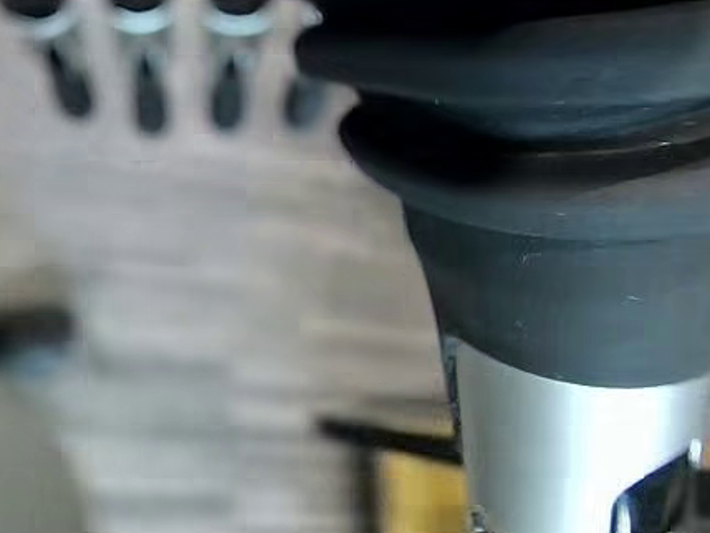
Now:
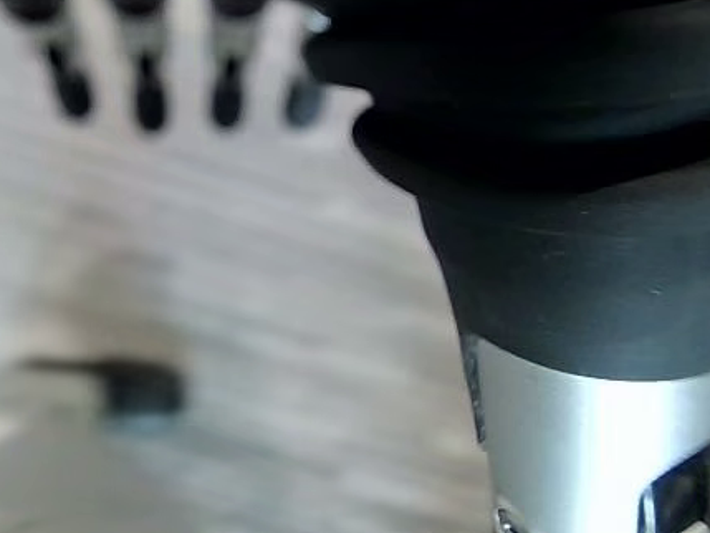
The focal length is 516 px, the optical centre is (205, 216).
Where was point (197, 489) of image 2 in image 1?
[93, 411]
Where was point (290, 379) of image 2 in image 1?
[171, 297]
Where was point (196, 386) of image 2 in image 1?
[79, 318]
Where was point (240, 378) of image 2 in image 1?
[123, 304]
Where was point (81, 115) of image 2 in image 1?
on the gripper
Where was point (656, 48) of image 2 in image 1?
on the gripper
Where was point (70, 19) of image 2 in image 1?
on the gripper
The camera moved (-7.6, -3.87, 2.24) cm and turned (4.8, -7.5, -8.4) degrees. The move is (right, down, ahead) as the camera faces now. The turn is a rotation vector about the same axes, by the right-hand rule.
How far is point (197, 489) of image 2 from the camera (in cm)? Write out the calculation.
Match in image 1: (93, 411)
Lens distortion: small
Without the rotation = (93, 411) rotated by (-4.8, 7.5, 8.4) degrees = (129, 443)
Shift in x = 129 - 197 = -68 px
Pixels from centre = 129 - 205 = -76 px
Depth = (focal length * move right - pixels from centre * move ahead) / shift = (516 * (-7.6) - (-76) * 2.24) / (-68) = (-3921.6 - (-170.24)) / (-68) = -3751.36 / (-68) = 55.2 cm
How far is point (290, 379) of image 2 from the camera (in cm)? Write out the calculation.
Match in image 1: (171, 297)
Lens distortion: small
Without the rotation = (171, 297) rotated by (-4.8, 7.5, 8.4) degrees = (224, 341)
Shift in x = 224 - 290 = -66 px
Pixels from centre = 224 - 205 = 19 px
Depth = (focal length * move right - pixels from centre * move ahead) / shift = (516 * (-7.6) - 19 * 2.24) / (-66) = (-3921.6 - 42.56) / (-66) = -3964.16 / (-66) = 60.1 cm
